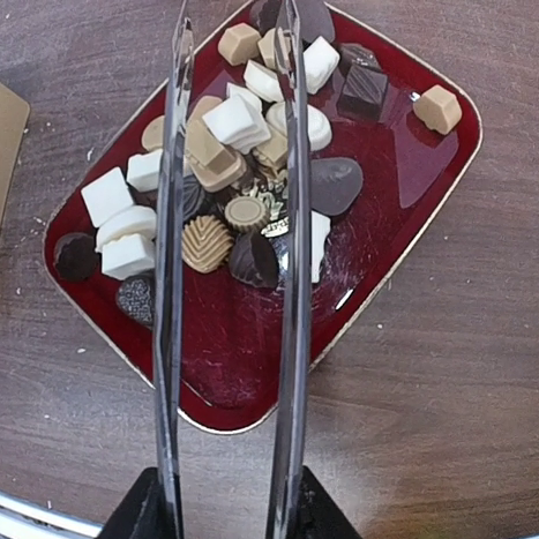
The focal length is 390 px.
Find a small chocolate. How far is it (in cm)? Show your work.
Location: (254, 266)
Edges: (253, 231), (253, 285)
Apparent span = 285 − 231 = 54 px
True span ≈ 2.6 cm
Depth = focal length × true span / apparent span = 390 × 2.6 / 54 = 18.8 cm
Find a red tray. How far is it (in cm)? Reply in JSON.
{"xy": [413, 166], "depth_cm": 19.8}
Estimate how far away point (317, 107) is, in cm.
21.0
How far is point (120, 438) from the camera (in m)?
0.220
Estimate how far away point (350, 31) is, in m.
0.200
